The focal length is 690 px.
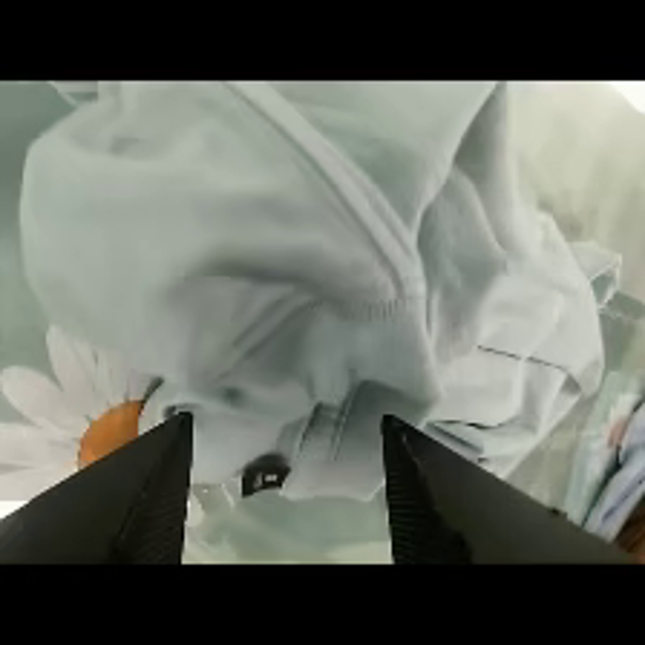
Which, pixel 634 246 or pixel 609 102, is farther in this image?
pixel 634 246

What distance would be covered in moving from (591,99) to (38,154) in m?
0.343

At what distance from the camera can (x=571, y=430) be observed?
0.597 m

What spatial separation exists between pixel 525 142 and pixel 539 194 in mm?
42

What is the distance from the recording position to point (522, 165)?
0.387 m

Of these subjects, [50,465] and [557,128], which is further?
[557,128]

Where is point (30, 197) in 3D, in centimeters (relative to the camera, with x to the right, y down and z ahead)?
(-7.9, -4.0, 20.2)

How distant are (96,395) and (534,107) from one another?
0.916ft

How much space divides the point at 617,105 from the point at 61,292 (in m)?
0.382

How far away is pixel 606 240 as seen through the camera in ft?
1.648

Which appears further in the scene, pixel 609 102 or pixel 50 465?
pixel 609 102

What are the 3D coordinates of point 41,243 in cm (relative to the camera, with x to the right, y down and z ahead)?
(-7.7, -2.7, 20.7)

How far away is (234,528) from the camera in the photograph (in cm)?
32.1

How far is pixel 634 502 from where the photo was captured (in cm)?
74.4

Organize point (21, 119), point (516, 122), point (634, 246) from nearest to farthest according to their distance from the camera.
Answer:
point (21, 119) → point (516, 122) → point (634, 246)

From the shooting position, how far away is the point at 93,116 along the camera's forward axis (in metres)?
0.205

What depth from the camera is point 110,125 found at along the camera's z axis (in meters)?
0.207

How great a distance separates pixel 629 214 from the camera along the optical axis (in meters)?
0.517

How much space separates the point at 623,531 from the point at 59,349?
72.1cm

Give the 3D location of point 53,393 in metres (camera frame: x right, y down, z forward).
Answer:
(-0.081, 0.020, 0.227)

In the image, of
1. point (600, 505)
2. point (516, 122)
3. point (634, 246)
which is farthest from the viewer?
point (600, 505)

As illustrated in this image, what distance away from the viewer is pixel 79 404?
0.236 meters

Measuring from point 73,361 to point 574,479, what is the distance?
55.3cm
